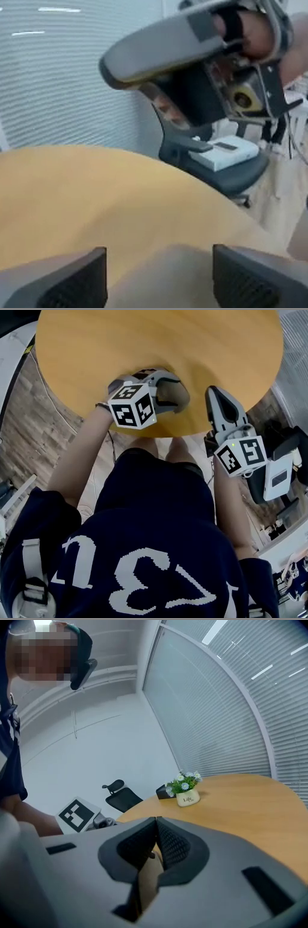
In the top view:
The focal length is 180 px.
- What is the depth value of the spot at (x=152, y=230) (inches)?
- 8.4 in.
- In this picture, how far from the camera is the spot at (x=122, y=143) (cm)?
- Its depth is about 109.1 cm.
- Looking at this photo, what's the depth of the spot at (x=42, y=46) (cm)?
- It's roughly 60.6 cm from the lens.
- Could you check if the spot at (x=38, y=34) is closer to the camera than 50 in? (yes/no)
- Yes
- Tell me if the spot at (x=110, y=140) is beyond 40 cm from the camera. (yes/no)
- Yes
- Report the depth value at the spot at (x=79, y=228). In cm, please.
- Depth: 21.8 cm.
